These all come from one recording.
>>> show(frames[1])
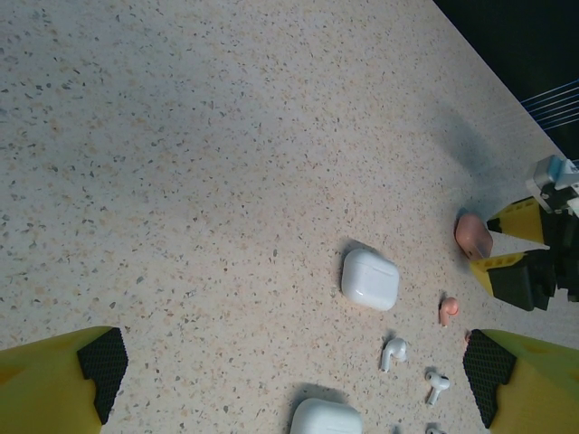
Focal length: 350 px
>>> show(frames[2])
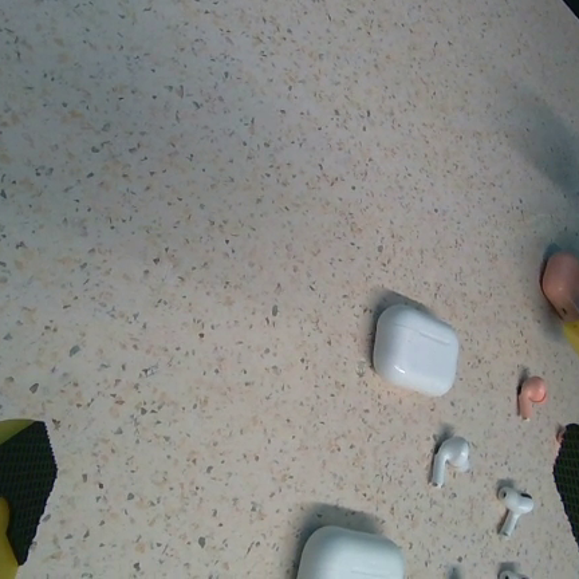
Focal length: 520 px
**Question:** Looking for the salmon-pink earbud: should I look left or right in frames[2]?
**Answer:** Right.

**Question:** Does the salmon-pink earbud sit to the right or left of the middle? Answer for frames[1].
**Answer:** Right.

